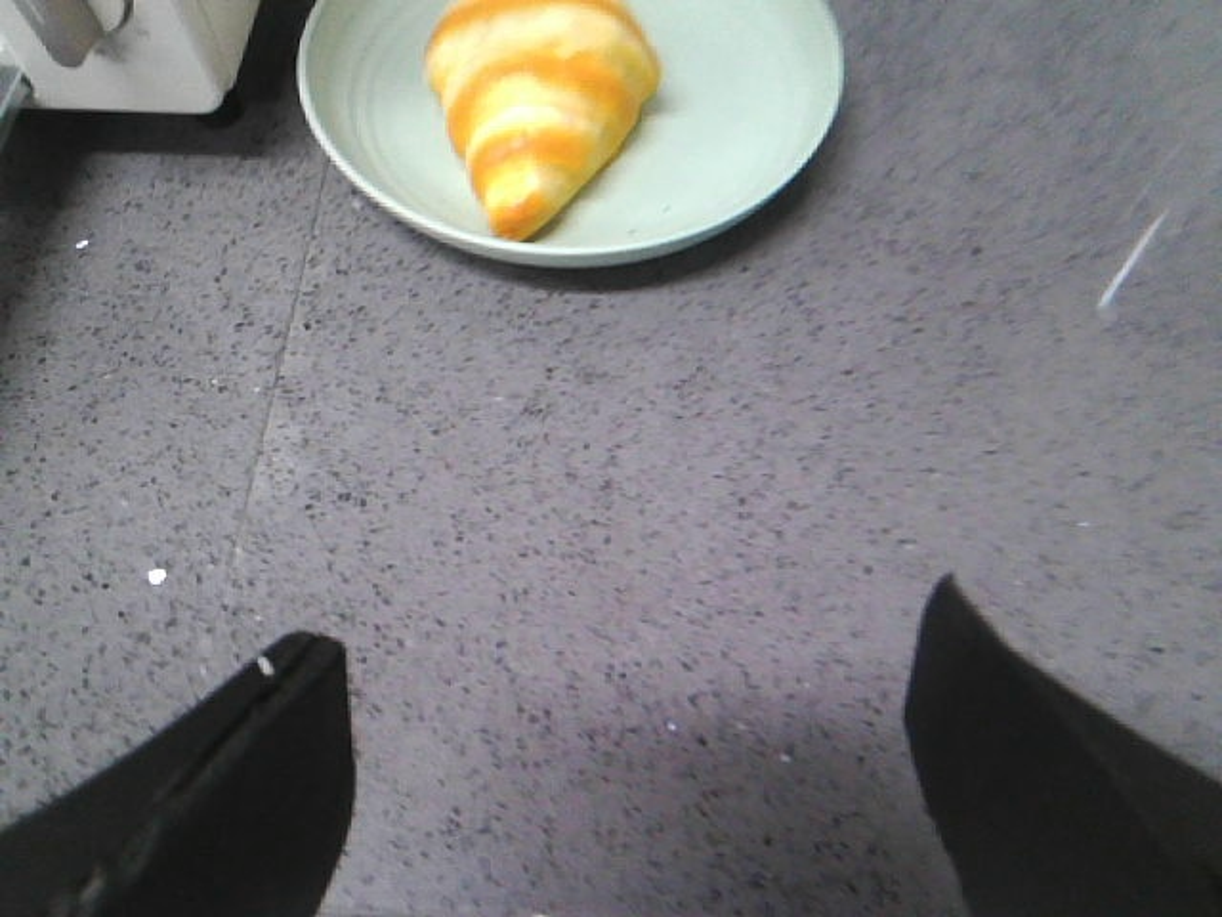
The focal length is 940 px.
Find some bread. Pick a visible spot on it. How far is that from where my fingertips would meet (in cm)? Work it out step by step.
Where the fingertips would meet: pixel (629, 694), depth: about 11.7 cm
Bread: pixel (541, 85), depth: about 31.5 cm
Ahead = object depth - fingertip depth = 31.5 - 11.7 = 19.8 cm
Right of the fingertips: about -2.4 cm
Down from the fingertips: about -14.9 cm
Total distance = sqrt(ahead^2 + right^2 + down^2) = sqrt(19.8^2 + (-2.4)^2 + (-14.9)^2) = 24.9 cm
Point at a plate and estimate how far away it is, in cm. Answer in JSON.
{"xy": [739, 113], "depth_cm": 35.8}
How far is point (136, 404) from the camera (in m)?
0.303
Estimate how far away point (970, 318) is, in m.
0.320
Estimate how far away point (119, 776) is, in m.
0.082
